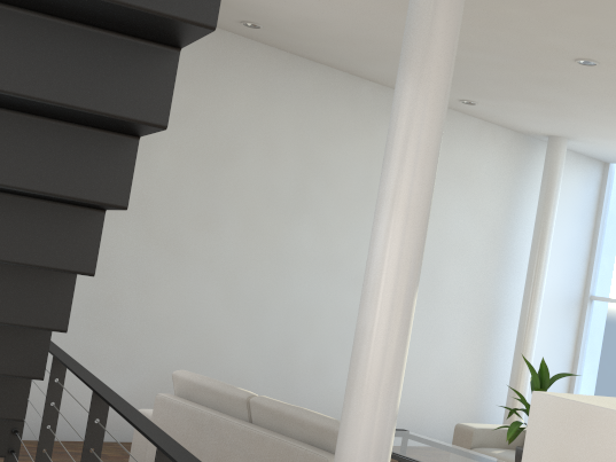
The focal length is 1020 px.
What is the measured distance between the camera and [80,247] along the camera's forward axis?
2527 millimetres

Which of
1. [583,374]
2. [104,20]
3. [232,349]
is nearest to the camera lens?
[104,20]

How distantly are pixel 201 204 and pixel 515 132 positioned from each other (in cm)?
277

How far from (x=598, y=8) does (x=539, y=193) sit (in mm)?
3337

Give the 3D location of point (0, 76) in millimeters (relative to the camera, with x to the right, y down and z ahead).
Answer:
(-574, -290, 1978)

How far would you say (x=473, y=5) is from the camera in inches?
180

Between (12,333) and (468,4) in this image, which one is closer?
(12,333)

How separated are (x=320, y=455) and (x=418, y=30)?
1.71 metres

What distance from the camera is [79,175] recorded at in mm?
2278

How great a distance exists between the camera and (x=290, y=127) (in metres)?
6.31

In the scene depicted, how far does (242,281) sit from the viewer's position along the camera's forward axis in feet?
20.2

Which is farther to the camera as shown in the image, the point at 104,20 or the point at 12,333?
the point at 12,333

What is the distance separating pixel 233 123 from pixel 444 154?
176 centimetres

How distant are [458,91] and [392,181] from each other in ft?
13.0

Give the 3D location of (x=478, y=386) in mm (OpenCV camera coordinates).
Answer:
(1279, 1169, 7514)

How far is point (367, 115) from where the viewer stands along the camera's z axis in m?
6.67

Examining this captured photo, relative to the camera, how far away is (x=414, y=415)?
23.4 ft

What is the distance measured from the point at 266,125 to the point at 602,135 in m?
2.51

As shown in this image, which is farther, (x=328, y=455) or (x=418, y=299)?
(x=418, y=299)

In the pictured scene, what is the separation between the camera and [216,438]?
4.22 m

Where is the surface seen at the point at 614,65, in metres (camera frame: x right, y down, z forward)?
(1.58, -0.85, 5.15)

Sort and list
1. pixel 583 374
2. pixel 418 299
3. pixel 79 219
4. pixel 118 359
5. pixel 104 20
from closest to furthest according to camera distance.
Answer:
pixel 104 20 → pixel 79 219 → pixel 118 359 → pixel 418 299 → pixel 583 374

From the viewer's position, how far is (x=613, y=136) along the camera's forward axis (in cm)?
708
